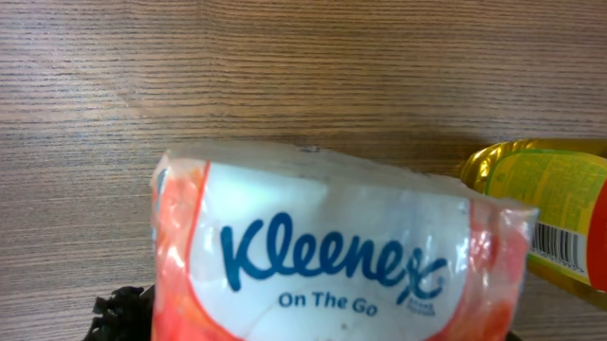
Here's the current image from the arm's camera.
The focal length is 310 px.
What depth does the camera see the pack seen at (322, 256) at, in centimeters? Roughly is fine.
Somewhere near 6cm.
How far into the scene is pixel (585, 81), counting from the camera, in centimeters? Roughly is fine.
It's roughly 19cm from the lens.
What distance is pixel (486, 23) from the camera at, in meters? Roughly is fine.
Roughly 0.18m from the viewpoint.
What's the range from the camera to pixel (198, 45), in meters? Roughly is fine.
Somewhere near 0.16m.
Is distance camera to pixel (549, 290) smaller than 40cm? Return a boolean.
True
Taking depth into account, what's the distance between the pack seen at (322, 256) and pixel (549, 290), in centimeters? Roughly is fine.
22cm or so.
